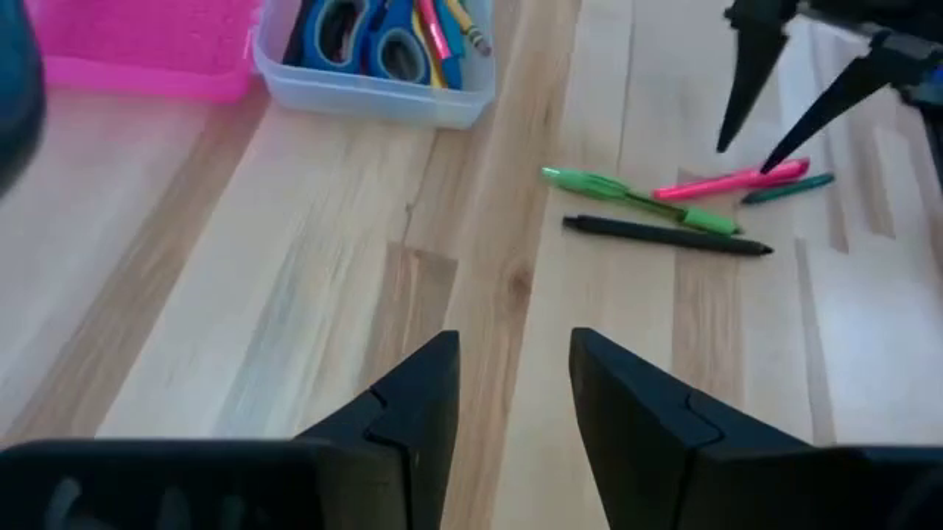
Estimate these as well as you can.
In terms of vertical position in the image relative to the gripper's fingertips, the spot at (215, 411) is further down.
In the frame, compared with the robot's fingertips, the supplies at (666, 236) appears higher.
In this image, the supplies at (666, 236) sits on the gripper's right.
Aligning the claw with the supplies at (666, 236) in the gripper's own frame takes 0.11 m to the right and 0.03 m down.
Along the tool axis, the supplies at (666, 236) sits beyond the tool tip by 0.19 m.
